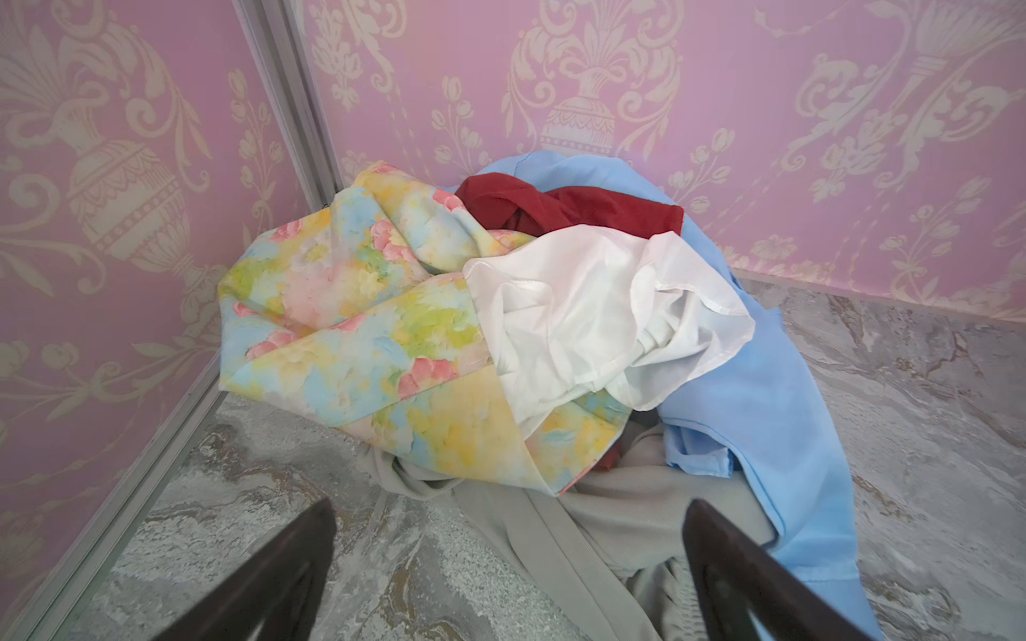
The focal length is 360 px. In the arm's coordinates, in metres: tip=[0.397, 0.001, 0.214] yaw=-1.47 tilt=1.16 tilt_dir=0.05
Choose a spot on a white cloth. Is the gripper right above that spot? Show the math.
White cloth: at (604, 308)
Where the gripper would land: (473, 590)
Error right in the image ≈ 0.085 m
Error up in the image ≈ 0.155 m
Image right, in the arm's axes = (cos(yaw), sin(yaw)) = (cos(-1.47), sin(-1.47)) = (0.101, -0.995)
Image up, in the arm's axes = (-sin(yaw), cos(yaw)) = (0.995, 0.101)
Move = error right × image right + error up × image up = 0.085 × (0.101, -0.995) + 0.155 × (0.995, 0.101) = (0.163, -0.069) m
Goal = tip + move = (0.397, 0.001) + (0.163, -0.069) = (0.560, -0.068) m
Length of the move = √(0.163² + (-0.069)²) = 0.177 m
Lined up (within 0.02 m)? 0.177 ≥ 0.02, so no
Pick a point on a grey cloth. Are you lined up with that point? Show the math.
Grey cloth: at (596, 544)
Where the gripper would land: (473, 590)
Error right in the image ≈ 0.077 m
Error up in the image ≈ 0.020 m
Image right, in the arm's axes = (cos(yaw), sin(yaw)) = (cos(-1.47), sin(-1.47)) = (0.101, -0.995)
Image up, in the arm's axes = (-sin(yaw), cos(yaw)) = (0.995, 0.101)
Move = error right × image right + error up × image up = 0.077 × (0.101, -0.995) + 0.020 × (0.995, 0.101) = (0.028, -0.075) m
Goal = tip + move = (0.397, 0.001) + (0.028, -0.075) = (0.425, -0.074) m
Length of the move = √(0.028² + (-0.075)²) = 0.080 m
Lined up (within 0.02 m)? 0.080 ≥ 0.02, so no
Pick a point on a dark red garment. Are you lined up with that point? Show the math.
Dark red garment: at (504, 201)
Where the gripper would land: (473, 590)
Error right in the image ≈ 0.009 m
Error up in the image ≈ 0.265 m
Image right, in the arm's axes = (cos(yaw), sin(yaw)) = (cos(-1.47), sin(-1.47)) = (0.101, -0.995)
Image up, in the arm's axes = (-sin(yaw), cos(yaw)) = (0.995, 0.101)
Move = error right × image right + error up × image up = 0.009 × (0.101, -0.995) + 0.265 × (0.995, 0.101) = (0.265, 0.018) m
Goal = tip + move = (0.397, 0.001) + (0.265, 0.018) = (0.662, 0.019) m
Length of the move = √(0.265² + 0.018²) = 0.266 m
Lined up (within 0.02 m)? 0.266 ≥ 0.02, so no
